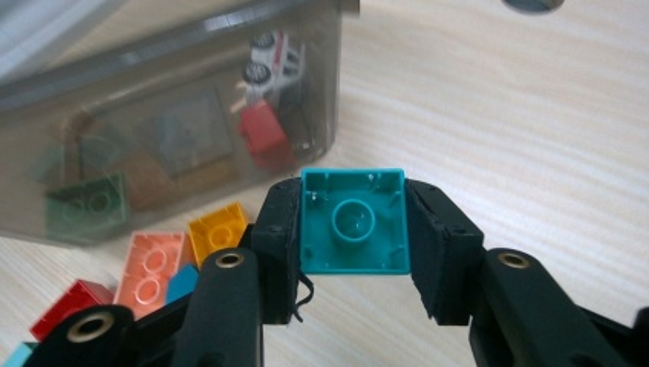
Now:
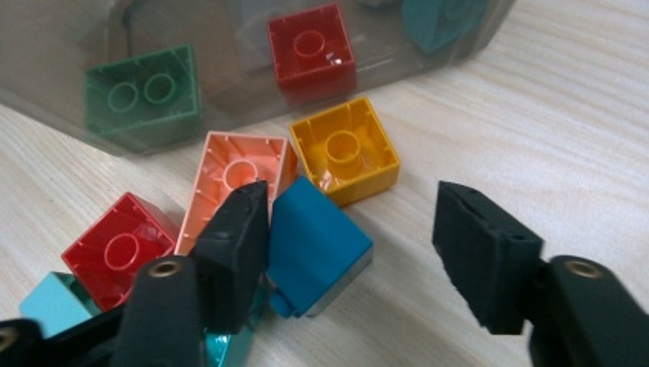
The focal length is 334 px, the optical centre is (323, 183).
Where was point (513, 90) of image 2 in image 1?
hidden
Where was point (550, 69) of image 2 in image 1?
[371, 164]
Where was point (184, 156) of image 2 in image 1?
[122, 244]
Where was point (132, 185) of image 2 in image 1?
[83, 269]
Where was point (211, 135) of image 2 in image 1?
[135, 235]
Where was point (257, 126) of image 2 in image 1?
[175, 217]
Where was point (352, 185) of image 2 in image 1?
hidden
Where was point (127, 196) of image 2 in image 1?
[77, 282]
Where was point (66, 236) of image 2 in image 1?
[32, 312]
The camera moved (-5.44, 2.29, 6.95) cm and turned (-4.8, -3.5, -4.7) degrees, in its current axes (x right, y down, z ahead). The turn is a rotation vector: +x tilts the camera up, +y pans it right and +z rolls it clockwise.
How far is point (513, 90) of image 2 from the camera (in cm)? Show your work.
In image 1: hidden, so can't triangulate
Depth by eye ≈ 14.6 cm
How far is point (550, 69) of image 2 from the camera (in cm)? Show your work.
In image 1: (371, 164)
Lens distortion: small
Without the rotation = (371, 164) rotated by (4.8, 3.5, 4.7) degrees = (395, 140)
Shift in x = 395 - 550 = -155 px
Pixels from centre = 395 - 323 = 72 px
Depth = (focal length * move right - pixels from centre * move ahead) / shift = (334 * (-5.44) - 72 * 6.95) / (-155) = (-1816.96 - 500.4) / (-155) = -2317.36 / (-155) = 15.0 cm
